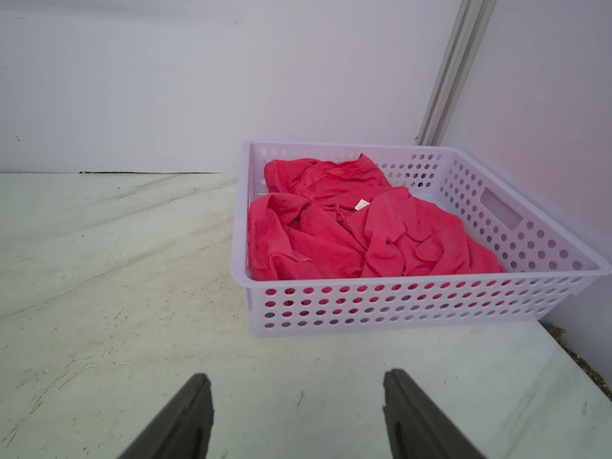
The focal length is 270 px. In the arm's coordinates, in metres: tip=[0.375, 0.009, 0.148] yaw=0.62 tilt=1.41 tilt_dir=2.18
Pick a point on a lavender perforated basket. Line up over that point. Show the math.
Lavender perforated basket: pixel (414, 306)
Where the gripper would land: below the image
Error right in the image ≈ 0.112 m
Error up in the image ≈ 0.113 m
Image right, in the arm's axes = (cos(yaw), sin(yaw)) = (cos(0.62), sin(0.62)) = (0.814, 0.581)
Image up, in the arm's axes = (-sin(yaw), cos(yaw)) = (-0.581, 0.814)
Move = error right · image right + error up · image up = 0.112 · (0.814, 0.581) + 0.113 · (-0.581, 0.814) = (0.026, 0.157) m
Goal = tip + move = (0.375, 0.009) + (0.026, 0.157) = (0.401, 0.166) m
Distance to move = √(0.026² + 0.157²) = 0.159 m
Lined up before moving (within 0.02 m)? 0.159 ≥ 0.02, so no
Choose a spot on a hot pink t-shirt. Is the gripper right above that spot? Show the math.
Hot pink t-shirt: pixel (352, 223)
Where the gripper would land: below the image
Error right in the image ≈ 0.074 m
Error up in the image ≈ 0.225 m
Image right, in the arm's axes = (cos(yaw), sin(yaw)) = (cos(0.62), sin(0.62)) = (0.814, 0.581)
Image up, in the arm's axes = (-sin(yaw), cos(yaw)) = (-0.581, 0.814)
Move = error right · image right + error up · image up = 0.074 · (0.814, 0.581) + 0.225 · (-0.581, 0.814) = (-0.070, 0.226) m
Goal = tip + move = (0.375, 0.009) + (-0.070, 0.226) = (0.305, 0.235) m
Distance to move = √((-0.070)² + 0.226²) = 0.237 m
Lined up (within 0.02 m)? 0.237 ≥ 0.02, so no
